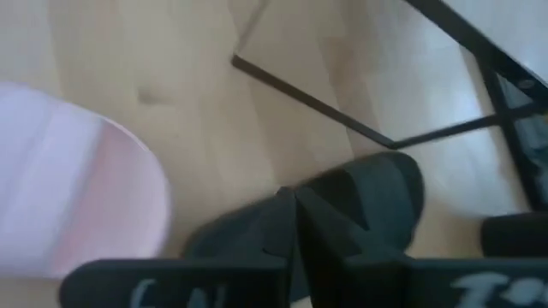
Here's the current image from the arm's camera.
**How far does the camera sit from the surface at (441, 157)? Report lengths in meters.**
~0.342 meters

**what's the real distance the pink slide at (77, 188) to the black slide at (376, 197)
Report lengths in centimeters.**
~20.6 centimeters

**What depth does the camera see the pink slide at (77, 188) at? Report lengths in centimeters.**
~14.6 centimeters

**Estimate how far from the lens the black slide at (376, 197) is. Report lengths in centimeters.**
~22.9 centimeters

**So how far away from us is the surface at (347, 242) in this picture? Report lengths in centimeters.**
~6.4 centimeters

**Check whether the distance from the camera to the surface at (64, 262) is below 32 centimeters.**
yes

